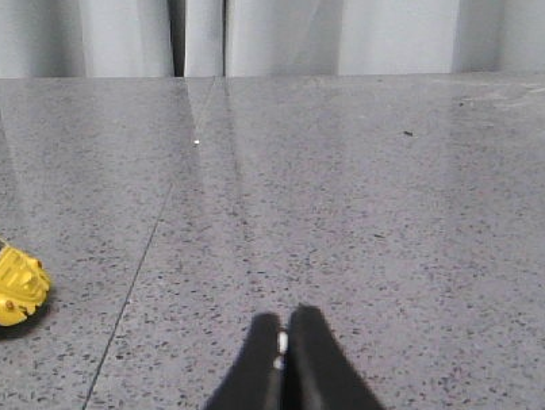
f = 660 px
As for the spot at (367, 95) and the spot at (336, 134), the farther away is the spot at (367, 95).
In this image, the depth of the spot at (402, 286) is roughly 0.31 metres.
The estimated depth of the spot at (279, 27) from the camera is 0.67 metres.
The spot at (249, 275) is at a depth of 0.33 metres.
